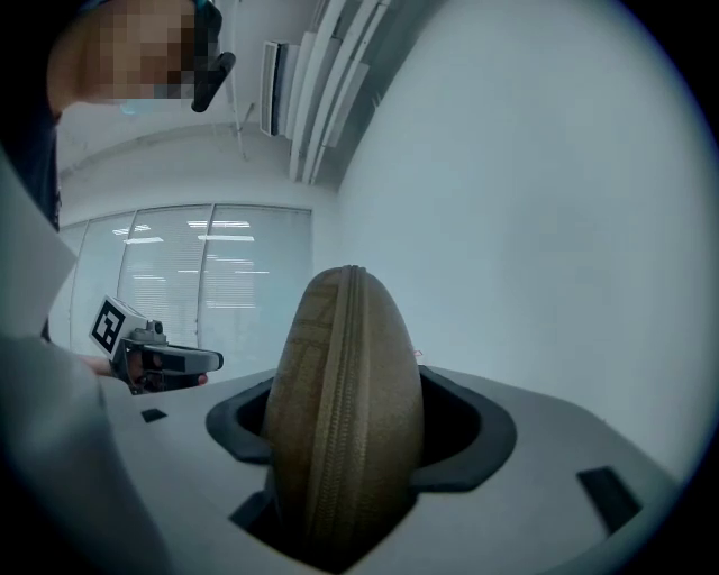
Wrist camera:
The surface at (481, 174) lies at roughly 0.39 m from the camera.
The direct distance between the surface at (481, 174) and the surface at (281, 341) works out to 1.74 m.
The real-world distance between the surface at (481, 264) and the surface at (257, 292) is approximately 1.66 m.
